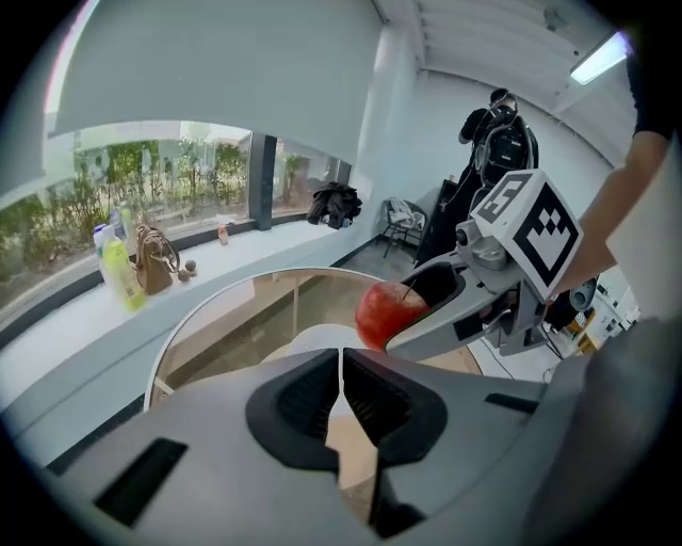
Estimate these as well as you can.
The z-distance from the camera to pixel (302,210) is 4.3 feet.
Of the apple at (380,312) and pixel (410,186), the camera is closer to the apple at (380,312).
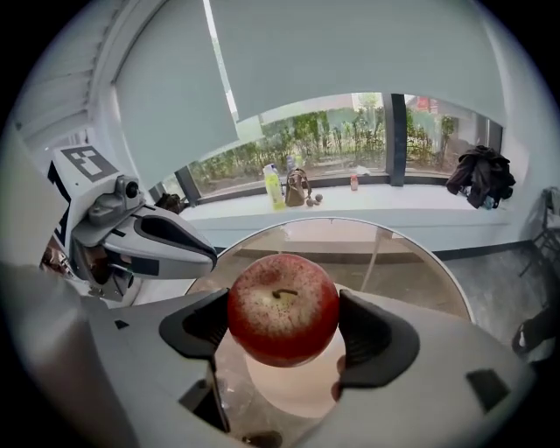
The z-distance from the camera to pixel (164,164) is 3.4 feet.
Of the yellow bottle at (272,185) and pixel (206,205), the camera is closer to the yellow bottle at (272,185).
